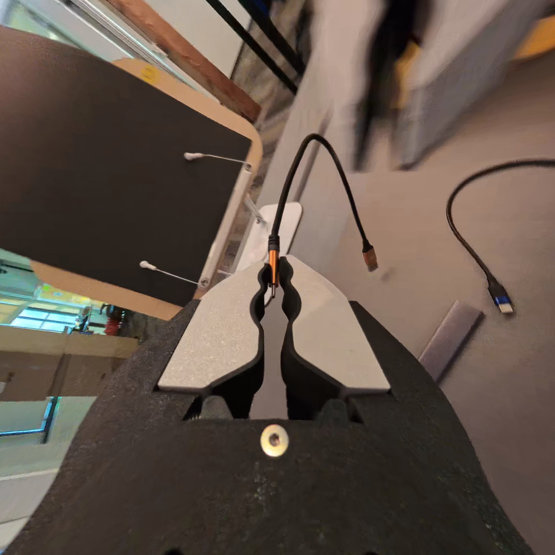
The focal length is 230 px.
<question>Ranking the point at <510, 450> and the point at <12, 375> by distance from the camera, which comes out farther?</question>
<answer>The point at <12, 375>.</answer>
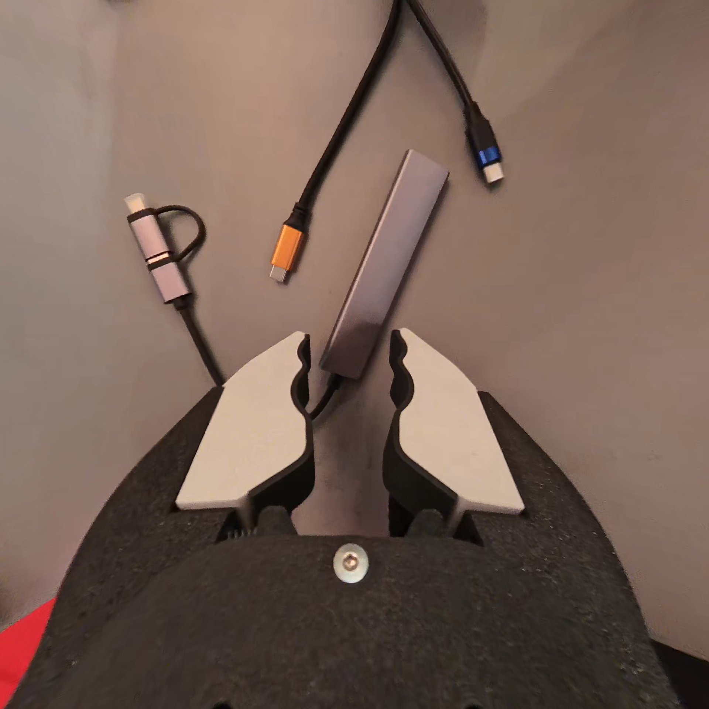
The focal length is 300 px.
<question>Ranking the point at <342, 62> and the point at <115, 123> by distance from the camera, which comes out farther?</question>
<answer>The point at <115, 123>.</answer>
